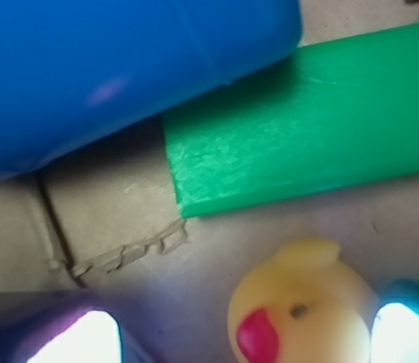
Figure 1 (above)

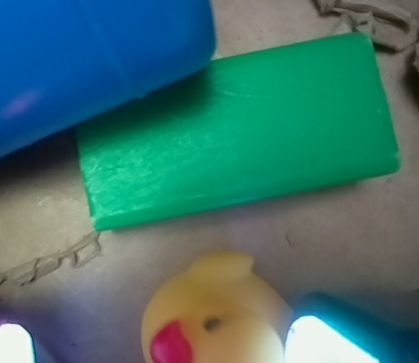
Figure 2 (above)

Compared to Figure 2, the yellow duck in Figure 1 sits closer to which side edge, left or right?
Right
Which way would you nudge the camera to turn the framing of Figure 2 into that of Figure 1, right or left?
Left
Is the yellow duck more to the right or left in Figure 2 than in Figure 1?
Left
